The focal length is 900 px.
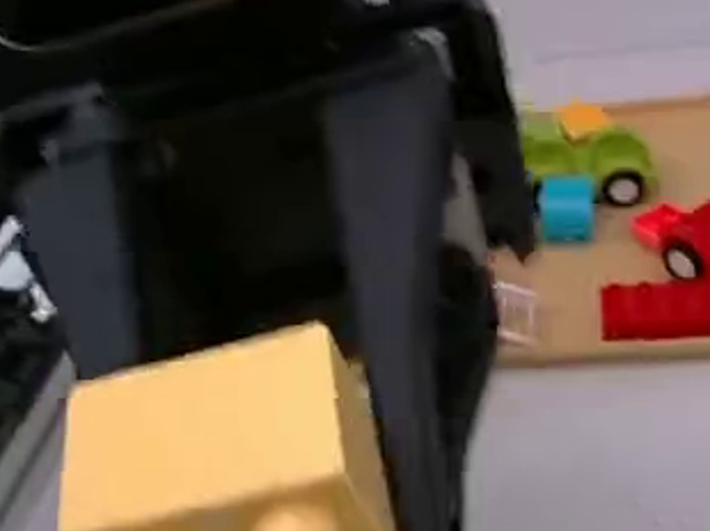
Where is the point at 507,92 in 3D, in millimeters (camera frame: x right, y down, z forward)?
(29, -33, 171)

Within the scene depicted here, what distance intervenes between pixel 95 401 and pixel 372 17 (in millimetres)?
93

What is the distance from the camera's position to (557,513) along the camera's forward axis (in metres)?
0.428

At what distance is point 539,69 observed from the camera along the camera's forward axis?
2.586 ft

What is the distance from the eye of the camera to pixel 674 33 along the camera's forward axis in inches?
30.25

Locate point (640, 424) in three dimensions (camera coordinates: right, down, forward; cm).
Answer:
(14.3, 7.9, 45.8)

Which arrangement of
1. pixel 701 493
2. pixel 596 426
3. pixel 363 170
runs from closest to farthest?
pixel 363 170
pixel 701 493
pixel 596 426

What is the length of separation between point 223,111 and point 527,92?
640mm

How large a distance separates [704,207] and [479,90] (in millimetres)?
400

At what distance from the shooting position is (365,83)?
148 mm

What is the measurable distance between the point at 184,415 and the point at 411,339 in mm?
37

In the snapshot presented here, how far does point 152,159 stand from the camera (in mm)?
158

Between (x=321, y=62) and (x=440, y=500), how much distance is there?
0.078 meters

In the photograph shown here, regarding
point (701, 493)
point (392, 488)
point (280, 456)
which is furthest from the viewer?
point (701, 493)

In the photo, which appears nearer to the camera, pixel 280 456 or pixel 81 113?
pixel 280 456

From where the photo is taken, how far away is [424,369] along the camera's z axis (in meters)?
0.124

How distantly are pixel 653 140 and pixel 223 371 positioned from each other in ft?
1.984

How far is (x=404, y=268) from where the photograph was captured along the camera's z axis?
13.0 cm

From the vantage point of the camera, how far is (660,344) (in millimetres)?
481

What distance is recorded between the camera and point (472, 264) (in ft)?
0.552

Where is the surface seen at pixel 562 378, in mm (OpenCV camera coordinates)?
(112, 61, 493)

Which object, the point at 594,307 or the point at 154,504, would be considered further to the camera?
the point at 594,307

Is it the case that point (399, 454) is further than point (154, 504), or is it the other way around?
point (399, 454)
